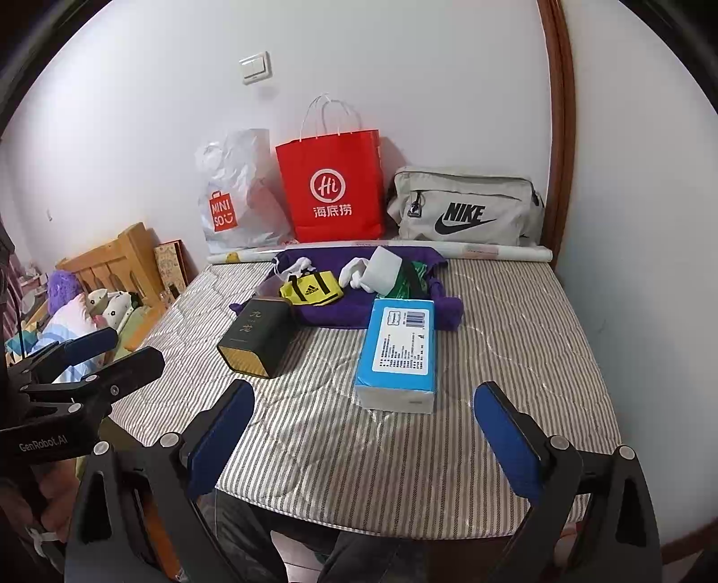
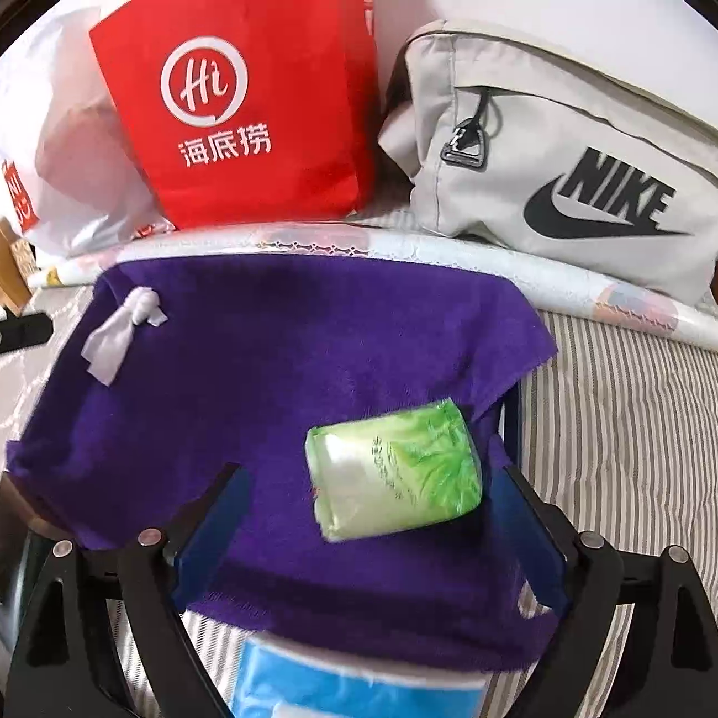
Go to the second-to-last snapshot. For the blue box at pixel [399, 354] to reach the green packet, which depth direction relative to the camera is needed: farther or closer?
farther
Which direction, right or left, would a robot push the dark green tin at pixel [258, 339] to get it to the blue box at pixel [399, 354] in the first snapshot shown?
right
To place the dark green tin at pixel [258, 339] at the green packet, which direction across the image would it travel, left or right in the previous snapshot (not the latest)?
right
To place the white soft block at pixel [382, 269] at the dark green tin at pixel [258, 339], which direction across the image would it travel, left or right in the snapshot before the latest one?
left
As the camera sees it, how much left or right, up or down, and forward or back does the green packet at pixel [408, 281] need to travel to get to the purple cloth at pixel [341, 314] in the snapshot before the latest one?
left 4.5 inches / down 2.2 inches / back 1.4 inches
